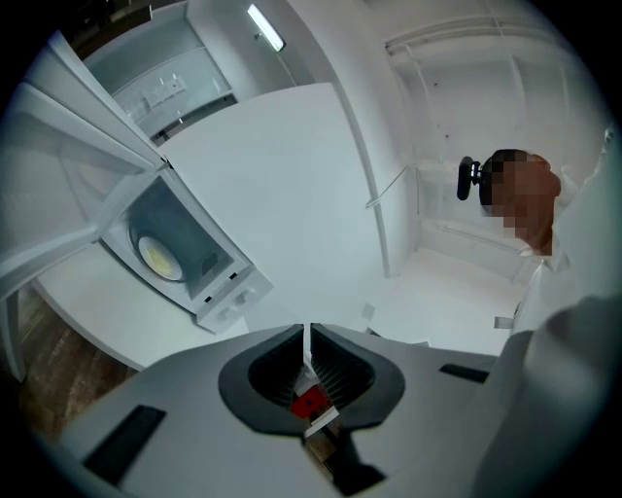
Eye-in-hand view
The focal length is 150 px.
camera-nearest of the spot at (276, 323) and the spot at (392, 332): spot at (276, 323)
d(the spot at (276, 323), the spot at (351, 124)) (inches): 65.4
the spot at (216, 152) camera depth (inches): 21.4
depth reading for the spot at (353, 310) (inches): 68.0
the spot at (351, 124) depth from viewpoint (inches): 35.4
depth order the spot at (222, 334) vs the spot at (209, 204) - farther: spot at (209, 204)
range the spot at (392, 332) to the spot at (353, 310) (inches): 23.6
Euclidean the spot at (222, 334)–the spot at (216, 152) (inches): 30.4
